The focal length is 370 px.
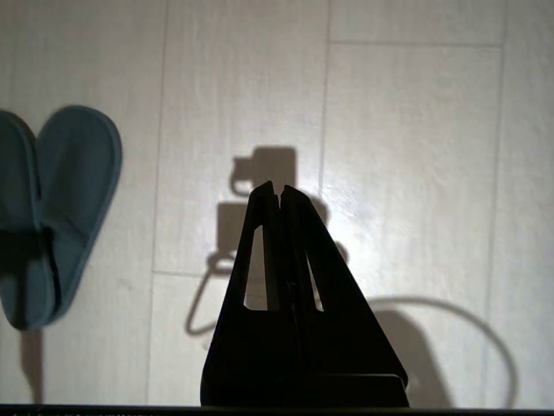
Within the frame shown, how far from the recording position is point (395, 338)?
0.442 meters

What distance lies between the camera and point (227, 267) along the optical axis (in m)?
0.443

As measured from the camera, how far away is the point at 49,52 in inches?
17.51

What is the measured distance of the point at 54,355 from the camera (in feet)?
1.464

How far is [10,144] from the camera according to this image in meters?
0.410

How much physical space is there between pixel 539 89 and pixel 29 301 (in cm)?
63.5

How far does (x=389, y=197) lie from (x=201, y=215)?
0.731ft

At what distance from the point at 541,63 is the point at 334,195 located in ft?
0.904

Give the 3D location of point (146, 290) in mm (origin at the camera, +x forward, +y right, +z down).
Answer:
(445, -160, 101)

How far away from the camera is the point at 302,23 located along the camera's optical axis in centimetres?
44.2

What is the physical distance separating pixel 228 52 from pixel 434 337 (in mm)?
413

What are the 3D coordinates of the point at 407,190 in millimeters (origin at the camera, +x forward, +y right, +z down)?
(442, 149, -21)

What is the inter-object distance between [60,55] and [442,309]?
1.821ft

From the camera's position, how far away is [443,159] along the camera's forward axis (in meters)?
0.442

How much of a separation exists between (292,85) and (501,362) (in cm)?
40.0

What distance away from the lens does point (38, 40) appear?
1.459 feet

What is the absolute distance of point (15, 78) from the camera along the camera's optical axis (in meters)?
0.445

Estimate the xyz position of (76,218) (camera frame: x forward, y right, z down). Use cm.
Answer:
(41.8, -23.4, 1.2)
